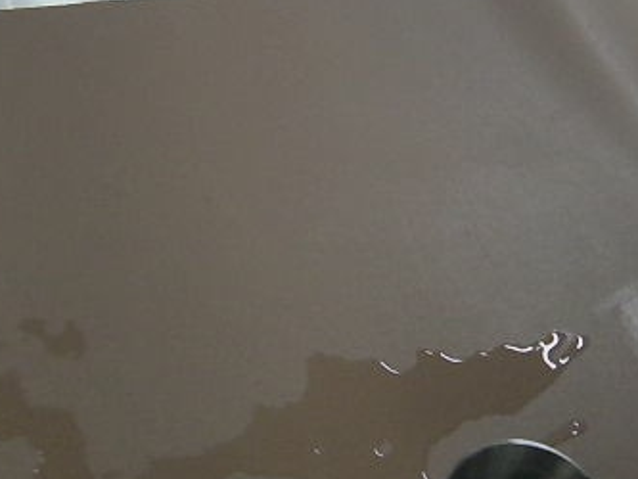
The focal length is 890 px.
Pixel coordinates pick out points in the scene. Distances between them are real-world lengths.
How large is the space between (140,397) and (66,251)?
8.1 cm

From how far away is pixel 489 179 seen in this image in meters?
0.471

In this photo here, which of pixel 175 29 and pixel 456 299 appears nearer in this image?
pixel 456 299

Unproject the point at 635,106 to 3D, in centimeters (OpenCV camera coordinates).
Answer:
(18.5, -7.8, 51.4)

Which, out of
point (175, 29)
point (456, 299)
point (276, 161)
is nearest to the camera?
point (456, 299)

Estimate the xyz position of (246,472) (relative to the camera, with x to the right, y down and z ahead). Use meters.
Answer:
(-0.030, 0.095, 0.373)

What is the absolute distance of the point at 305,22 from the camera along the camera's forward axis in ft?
1.707

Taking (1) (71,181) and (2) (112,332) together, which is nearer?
(2) (112,332)

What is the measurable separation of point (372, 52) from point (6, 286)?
0.240 metres

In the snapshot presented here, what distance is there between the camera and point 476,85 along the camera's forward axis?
1.668 ft

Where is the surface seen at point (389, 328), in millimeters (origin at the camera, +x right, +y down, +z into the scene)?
(33, 41, 416)

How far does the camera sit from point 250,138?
0.468 m

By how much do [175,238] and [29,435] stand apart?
11.0 centimetres

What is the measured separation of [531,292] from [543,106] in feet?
0.416

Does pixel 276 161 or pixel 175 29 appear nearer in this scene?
pixel 276 161

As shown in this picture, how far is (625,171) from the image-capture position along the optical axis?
0.486m

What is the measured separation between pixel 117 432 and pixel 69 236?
0.327 feet

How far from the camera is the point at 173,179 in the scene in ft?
1.468

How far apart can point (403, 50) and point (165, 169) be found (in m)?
0.162

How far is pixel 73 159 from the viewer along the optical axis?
447 mm

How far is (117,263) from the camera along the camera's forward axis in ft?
1.372

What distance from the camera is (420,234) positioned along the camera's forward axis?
44.7cm

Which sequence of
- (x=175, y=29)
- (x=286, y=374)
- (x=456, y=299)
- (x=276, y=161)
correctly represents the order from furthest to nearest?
1. (x=175, y=29)
2. (x=276, y=161)
3. (x=456, y=299)
4. (x=286, y=374)
